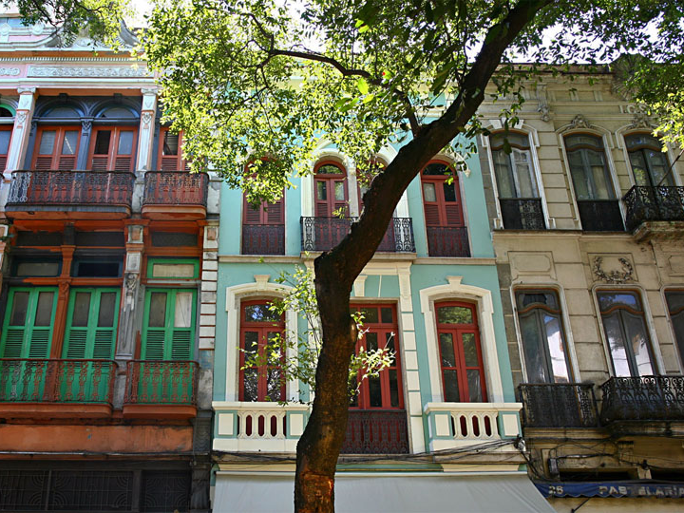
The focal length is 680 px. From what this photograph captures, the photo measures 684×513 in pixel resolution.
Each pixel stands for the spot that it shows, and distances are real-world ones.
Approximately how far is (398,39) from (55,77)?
8624 mm

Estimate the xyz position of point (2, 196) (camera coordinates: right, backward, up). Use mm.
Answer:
(-6613, -13173, 1175)

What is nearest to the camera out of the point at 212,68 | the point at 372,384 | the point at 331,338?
the point at 331,338

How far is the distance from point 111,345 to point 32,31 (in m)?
7.49

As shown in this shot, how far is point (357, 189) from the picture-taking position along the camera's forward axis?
558 inches

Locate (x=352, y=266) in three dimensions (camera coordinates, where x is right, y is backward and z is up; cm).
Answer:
(11, -659, -10)

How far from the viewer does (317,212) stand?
13895mm

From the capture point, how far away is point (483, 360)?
12738 mm

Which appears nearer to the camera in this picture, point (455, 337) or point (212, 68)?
point (212, 68)

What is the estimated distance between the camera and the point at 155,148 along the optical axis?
562 inches

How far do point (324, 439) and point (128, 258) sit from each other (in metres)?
7.84

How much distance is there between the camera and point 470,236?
13706 mm

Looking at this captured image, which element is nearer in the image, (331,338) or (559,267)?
(331,338)

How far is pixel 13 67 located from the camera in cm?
1464

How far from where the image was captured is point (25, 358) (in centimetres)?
1166

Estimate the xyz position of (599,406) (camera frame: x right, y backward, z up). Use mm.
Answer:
(4654, -12283, -2700)

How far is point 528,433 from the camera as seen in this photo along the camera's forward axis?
11.9m

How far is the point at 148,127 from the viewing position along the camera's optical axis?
46.6 ft

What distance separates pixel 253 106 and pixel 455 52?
11.4ft

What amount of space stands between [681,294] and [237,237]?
29.2ft

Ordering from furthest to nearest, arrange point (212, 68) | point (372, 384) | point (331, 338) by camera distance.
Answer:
1. point (372, 384)
2. point (212, 68)
3. point (331, 338)

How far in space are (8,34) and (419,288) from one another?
10573mm

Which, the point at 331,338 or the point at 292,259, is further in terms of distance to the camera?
the point at 292,259
